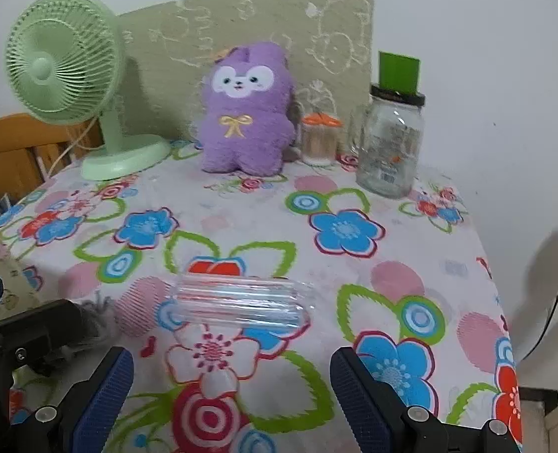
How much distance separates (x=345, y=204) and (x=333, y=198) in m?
0.018

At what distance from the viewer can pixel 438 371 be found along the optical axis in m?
0.187

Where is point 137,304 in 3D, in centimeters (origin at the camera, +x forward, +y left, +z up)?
(22.8, 11.7, -6.3)

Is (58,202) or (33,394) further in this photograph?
(58,202)

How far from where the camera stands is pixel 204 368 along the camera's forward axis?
0.611 ft

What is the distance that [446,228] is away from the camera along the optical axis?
0.341m

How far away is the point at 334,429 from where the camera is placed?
154 millimetres

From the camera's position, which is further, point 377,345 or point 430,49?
point 430,49

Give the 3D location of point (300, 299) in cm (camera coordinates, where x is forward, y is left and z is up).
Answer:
(24.3, -1.8, -5.8)

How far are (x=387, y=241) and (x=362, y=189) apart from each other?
0.116 metres

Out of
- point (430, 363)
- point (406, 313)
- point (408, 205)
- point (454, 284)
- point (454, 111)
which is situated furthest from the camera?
point (454, 111)

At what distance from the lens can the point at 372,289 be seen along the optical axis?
25.3cm

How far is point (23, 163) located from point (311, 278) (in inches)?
35.66

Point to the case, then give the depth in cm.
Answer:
(240, 305), 21.1 cm

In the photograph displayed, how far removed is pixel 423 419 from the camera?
66mm

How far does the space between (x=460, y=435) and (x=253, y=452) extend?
0.125m

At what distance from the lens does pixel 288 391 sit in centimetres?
17.6

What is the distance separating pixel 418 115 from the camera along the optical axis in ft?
1.090
